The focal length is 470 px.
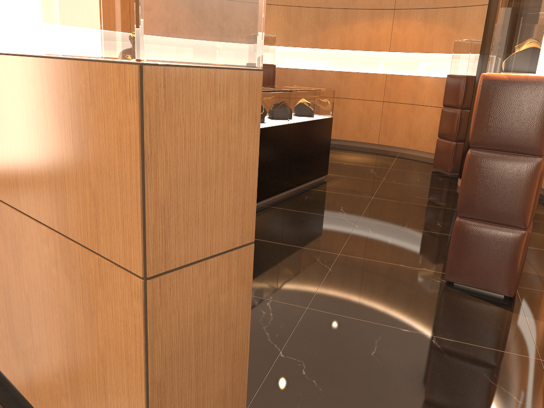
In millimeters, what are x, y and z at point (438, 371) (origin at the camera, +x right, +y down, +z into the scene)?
(861, 863, 2435)

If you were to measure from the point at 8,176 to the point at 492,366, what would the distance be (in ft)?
8.03

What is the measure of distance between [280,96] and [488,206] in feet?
8.54

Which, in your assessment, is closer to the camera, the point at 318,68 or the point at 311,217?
the point at 311,217

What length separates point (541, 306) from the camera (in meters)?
3.21

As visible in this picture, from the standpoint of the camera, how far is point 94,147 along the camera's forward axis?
1.21 metres

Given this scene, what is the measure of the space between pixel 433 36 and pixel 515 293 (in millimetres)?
6314

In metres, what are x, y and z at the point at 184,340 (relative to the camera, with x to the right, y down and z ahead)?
(-0.25, 0.38, 1.32)

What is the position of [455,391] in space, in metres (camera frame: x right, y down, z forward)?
(0.89, 0.91, 2.29)

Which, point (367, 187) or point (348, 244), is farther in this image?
point (367, 187)

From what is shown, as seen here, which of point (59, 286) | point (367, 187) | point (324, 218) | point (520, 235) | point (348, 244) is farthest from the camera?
point (367, 187)

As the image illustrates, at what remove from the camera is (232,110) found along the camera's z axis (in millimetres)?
1262

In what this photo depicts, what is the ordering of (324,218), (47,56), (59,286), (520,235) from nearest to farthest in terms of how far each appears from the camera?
1. (47,56)
2. (59,286)
3. (520,235)
4. (324,218)

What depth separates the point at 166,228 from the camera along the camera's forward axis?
1.18m

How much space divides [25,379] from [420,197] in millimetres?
4946

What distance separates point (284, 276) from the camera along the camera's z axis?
343cm

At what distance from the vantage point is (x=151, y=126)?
1.08m

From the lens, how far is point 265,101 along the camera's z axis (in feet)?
15.8

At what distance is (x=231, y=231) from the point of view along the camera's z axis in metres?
1.37

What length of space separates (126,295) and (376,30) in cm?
874

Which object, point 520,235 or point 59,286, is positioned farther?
point 520,235

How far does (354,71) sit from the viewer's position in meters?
9.24

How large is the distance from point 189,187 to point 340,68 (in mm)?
8645
